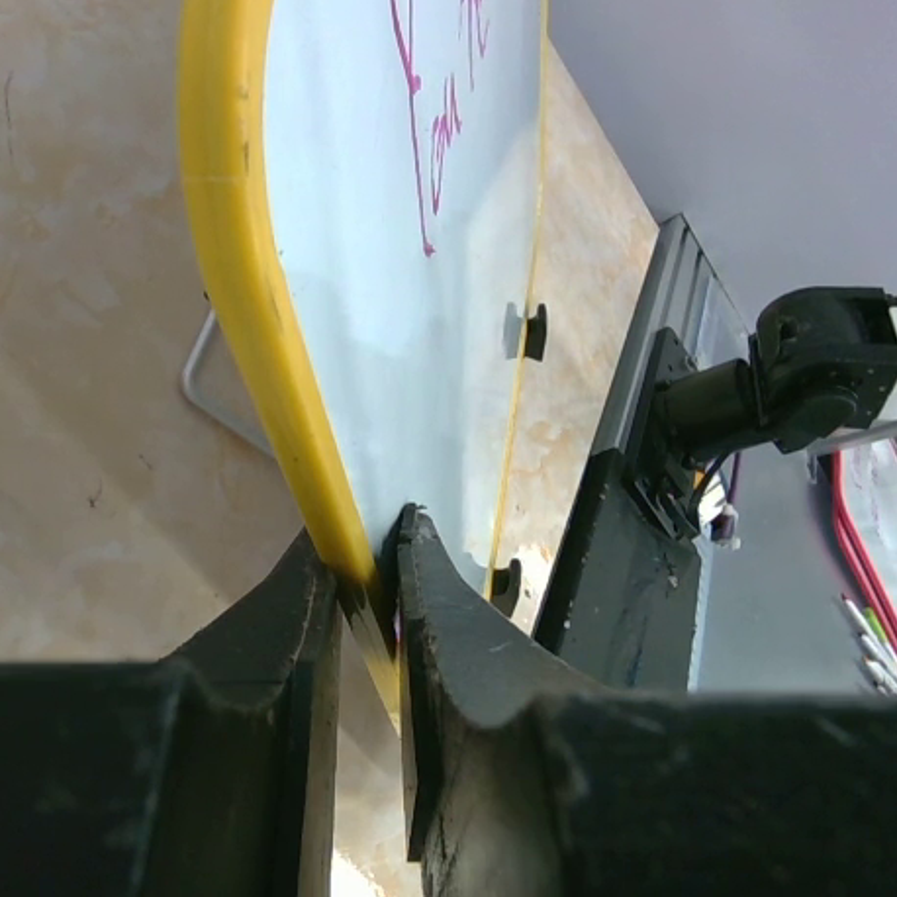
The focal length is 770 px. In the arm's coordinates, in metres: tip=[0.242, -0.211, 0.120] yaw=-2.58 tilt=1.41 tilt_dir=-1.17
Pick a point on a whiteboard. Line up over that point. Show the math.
Whiteboard: pixel (402, 67)
Going straight down, the gripper lands at: (116, 628)
Offset right in the picture ≈ -0.039 m (as if seen from straight overhead; perspective puts the point's pixel right of the landing spot)
Offset up in the picture ≈ 0.051 m
Picture right, in the arm's axes = (cos(yaw), sin(yaw)) = (cos(-2.58), sin(-2.58)) = (-0.846, -0.533)
Picture up, in the arm's axes = (-sin(yaw), cos(yaw)) = (0.533, -0.846)
Move = offset right × picture right + offset up × picture up = -0.039 × (-0.846, -0.533) + 0.051 × (0.533, -0.846) = (0.060, -0.022) m
Goal = tip + move = (0.242, -0.211) + (0.060, -0.022) = (0.302, -0.233) m
Distance to move = √(0.060² + (-0.022)²) = 0.064 m
Lined up to begin with (within 0.02 m)? 0.064 ≥ 0.02, so no
